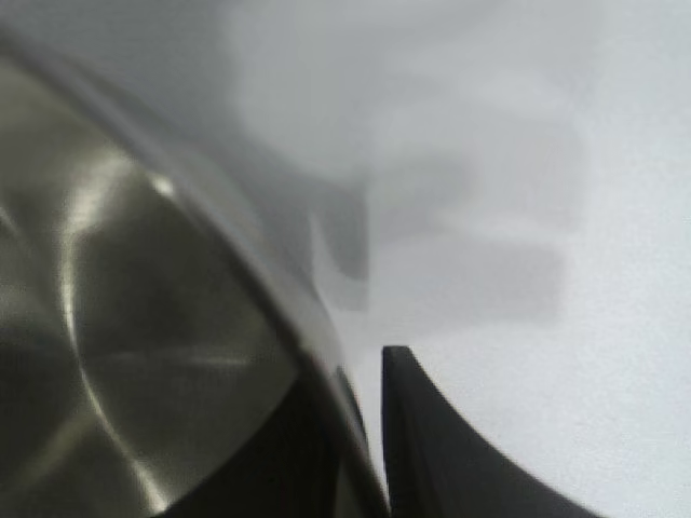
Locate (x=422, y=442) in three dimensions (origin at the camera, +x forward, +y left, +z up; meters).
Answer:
(0.081, -0.011, -0.029)

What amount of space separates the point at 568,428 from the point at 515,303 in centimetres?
4.1

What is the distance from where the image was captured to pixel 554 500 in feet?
0.216

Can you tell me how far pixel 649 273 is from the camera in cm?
15.6

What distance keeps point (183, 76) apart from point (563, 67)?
0.350 ft

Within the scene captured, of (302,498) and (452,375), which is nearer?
(302,498)

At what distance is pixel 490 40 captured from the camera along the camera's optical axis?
0.495 ft

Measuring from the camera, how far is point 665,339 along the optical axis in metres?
0.158

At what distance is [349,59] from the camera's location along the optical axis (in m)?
0.157

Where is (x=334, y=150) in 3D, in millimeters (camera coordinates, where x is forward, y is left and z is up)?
(162, 4, 28)

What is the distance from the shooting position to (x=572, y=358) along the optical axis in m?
0.163

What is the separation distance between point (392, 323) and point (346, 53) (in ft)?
0.261

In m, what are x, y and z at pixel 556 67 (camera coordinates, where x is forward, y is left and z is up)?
(0.150, -0.056, 0.048)

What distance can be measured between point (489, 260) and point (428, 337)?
29mm

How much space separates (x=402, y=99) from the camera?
15.7 cm

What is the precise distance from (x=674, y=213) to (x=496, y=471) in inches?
4.44

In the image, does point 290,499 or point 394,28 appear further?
point 394,28

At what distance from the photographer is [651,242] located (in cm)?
15.5

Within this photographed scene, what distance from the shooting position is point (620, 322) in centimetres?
16.0

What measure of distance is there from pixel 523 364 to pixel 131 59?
5.74 inches
